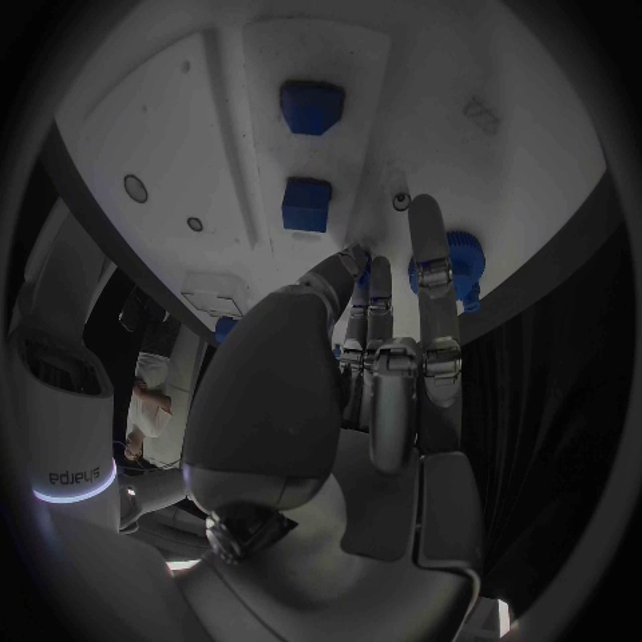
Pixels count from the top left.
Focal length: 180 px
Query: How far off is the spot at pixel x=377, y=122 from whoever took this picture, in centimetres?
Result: The depth is 6.0 cm.
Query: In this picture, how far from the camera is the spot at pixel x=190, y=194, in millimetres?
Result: The depth is 84 mm.
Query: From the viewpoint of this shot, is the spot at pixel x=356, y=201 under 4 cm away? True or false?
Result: False.
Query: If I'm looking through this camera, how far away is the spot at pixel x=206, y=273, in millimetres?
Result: 171 mm or so.
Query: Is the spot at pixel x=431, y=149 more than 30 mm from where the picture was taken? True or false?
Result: True.
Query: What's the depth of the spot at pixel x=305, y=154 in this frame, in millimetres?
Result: Looks like 70 mm.
